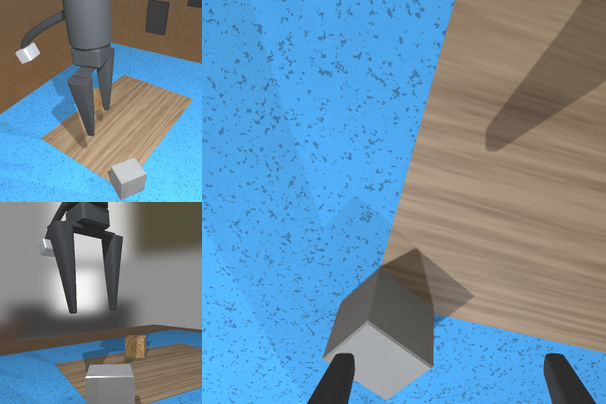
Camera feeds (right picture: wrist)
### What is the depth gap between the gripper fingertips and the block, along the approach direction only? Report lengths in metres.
0.067

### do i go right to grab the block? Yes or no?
no

